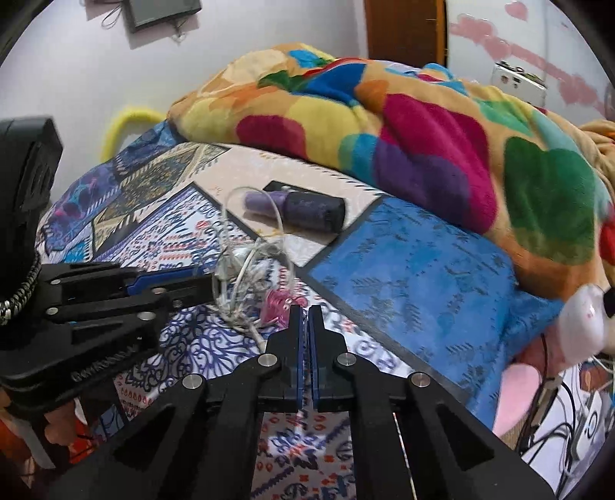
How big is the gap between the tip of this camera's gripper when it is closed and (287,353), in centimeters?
4.4

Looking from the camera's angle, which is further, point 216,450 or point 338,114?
point 338,114

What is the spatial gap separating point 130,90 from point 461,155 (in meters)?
1.347

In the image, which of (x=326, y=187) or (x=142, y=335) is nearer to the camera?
(x=142, y=335)

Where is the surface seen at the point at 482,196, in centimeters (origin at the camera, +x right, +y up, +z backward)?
(17.5, 5.6, -17.2)

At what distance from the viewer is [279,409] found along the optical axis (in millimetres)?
65

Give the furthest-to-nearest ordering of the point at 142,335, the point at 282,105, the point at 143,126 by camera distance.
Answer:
the point at 143,126 → the point at 282,105 → the point at 142,335

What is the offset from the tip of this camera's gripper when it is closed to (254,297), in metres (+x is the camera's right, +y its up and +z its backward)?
(-0.031, 0.009, -0.021)

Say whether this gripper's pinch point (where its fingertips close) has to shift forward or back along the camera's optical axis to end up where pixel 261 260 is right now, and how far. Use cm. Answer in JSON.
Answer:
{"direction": "forward", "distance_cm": 4.1}

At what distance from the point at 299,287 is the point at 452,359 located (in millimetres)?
107

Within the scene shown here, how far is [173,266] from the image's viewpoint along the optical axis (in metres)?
0.183

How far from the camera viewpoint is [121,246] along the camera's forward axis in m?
0.214

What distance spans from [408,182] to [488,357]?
7.27 inches

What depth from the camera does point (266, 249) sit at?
0.579ft

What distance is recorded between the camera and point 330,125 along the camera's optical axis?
274mm

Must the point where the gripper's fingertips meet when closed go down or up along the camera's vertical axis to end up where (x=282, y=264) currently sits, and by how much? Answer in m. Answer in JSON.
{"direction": "up", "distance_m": 0.029}

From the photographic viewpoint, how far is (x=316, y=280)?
0.155m

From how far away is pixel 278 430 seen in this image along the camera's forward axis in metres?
0.100

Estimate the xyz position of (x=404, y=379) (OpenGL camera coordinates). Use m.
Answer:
(0.037, -0.044, -0.069)

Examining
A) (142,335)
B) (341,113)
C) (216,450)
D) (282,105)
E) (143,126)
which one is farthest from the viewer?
(143,126)

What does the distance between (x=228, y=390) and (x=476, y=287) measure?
16.1 centimetres

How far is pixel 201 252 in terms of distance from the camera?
0.186 m

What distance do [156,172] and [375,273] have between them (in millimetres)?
369

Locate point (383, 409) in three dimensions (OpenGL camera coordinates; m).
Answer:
(0.023, -0.043, -0.053)

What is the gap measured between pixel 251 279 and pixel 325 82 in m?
0.370

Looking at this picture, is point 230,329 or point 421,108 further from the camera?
point 421,108

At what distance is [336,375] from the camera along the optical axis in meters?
0.073
